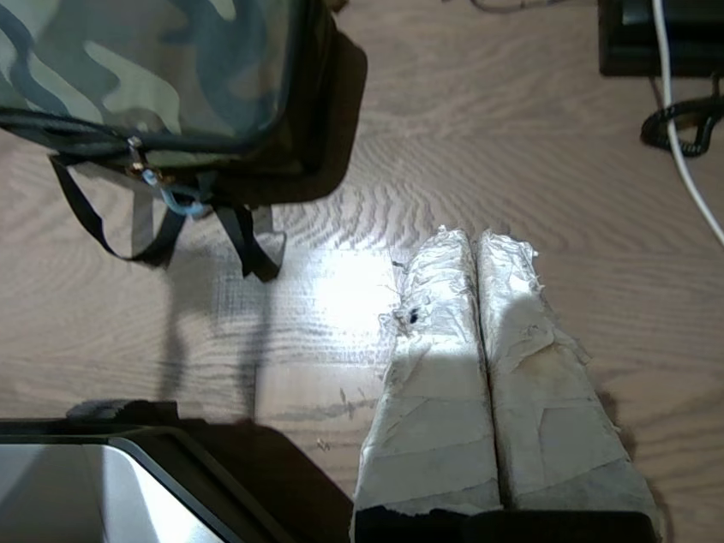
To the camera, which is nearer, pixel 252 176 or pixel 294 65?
pixel 294 65

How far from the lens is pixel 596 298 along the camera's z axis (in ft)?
1.932

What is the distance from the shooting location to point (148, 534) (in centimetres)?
37.8

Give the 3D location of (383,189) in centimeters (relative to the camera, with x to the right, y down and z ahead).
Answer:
(2.6, -9.4, 64.4)

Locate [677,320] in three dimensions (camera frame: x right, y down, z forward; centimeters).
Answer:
(34.6, 5.4, 57.2)

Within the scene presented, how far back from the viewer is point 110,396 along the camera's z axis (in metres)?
0.660

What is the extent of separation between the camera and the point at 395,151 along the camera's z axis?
0.648 m

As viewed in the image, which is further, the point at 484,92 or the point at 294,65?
the point at 484,92

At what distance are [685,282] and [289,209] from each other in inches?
17.89

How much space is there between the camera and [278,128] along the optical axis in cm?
50.2

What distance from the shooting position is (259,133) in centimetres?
50.2

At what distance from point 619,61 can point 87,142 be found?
0.548m

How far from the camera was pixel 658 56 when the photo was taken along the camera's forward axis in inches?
22.55

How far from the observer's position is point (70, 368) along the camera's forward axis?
0.671 meters

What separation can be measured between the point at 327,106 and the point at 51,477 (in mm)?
458

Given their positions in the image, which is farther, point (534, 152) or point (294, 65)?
point (534, 152)

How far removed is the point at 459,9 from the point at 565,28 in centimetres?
12.7

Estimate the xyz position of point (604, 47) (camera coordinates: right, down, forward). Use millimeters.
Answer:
(270, -250, 594)

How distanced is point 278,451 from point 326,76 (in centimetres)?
41.9

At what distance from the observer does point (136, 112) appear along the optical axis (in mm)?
518

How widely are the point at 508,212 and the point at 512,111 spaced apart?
121mm
